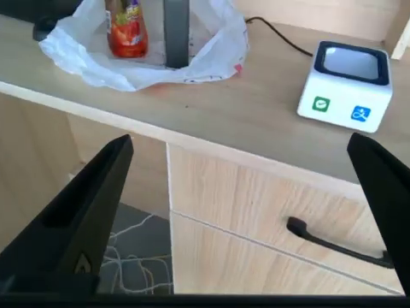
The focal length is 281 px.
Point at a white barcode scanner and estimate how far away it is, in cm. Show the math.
Location: (347, 85)
Opposite edges: (308, 75), (391, 95)
Apparent size = √((391 - 308)² + (95 - 75)²) = 85 px
True size ≈ 9.1 cm
Depth = focal length · true size / apparent size = 281 · 9.1 / 85 = 30.1 cm
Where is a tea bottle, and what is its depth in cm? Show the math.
Location: (126, 25)
Opposite edges: (108, 30), (144, 27)
Apparent size = √((144 - 108)² + (30 - 27)²) = 36 px
True size ≈ 5.4 cm
Depth = focal length · true size / apparent size = 281 · 5.4 / 36 = 42.2 cm
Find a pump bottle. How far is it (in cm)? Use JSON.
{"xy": [177, 32], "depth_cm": 38.7}
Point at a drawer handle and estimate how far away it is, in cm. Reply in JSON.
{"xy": [335, 244], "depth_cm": 33.8}
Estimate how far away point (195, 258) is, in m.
0.481
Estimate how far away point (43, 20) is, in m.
0.473
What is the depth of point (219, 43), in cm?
37.2
